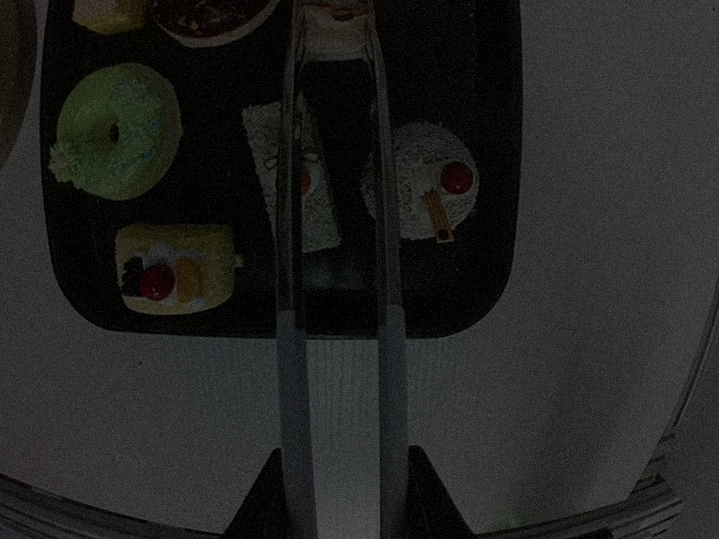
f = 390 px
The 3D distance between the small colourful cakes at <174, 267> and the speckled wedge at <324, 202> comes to 0.07 m.
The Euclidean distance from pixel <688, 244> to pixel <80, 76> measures 0.40 m.
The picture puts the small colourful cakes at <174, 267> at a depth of 0.14 m.
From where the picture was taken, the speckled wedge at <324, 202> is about 0.15 m away.
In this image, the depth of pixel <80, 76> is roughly 0.16 m.
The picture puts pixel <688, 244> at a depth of 0.20 m.
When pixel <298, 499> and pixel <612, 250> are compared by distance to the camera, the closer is pixel <298, 499>.
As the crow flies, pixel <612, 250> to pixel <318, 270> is 0.18 m.
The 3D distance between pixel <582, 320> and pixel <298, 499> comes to 0.21 m.
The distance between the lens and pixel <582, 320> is 0.21 m.
